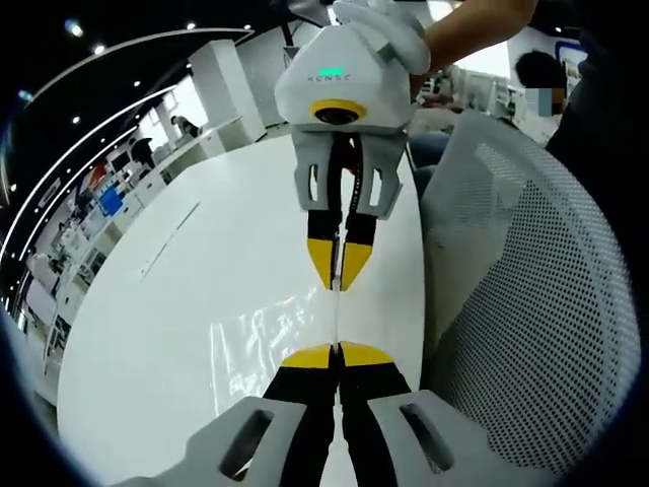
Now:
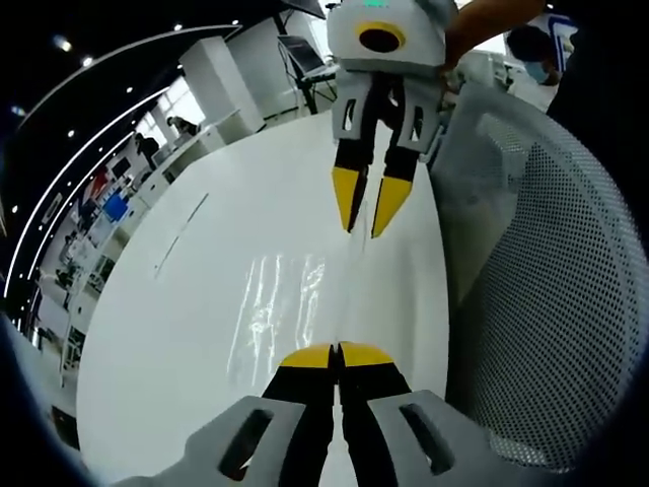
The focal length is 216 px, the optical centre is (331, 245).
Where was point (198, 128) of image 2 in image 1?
[199, 130]
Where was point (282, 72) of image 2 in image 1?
hidden
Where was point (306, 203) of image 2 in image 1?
[292, 225]
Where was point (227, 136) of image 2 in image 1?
[227, 142]
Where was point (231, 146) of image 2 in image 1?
[229, 155]
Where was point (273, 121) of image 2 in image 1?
[274, 130]
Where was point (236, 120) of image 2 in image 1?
[238, 126]
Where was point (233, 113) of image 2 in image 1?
[235, 119]
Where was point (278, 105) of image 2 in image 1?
[280, 114]
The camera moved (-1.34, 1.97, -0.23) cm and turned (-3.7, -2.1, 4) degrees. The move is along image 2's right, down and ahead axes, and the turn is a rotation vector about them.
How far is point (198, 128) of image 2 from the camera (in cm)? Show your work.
In image 1: (199, 130)
Lens distortion: too large to triangulate
Estimated depth ≈ 344.1 cm
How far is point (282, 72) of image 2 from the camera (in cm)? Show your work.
In image 1: hidden, so can't triangulate
Estimated depth ≈ 360.2 cm
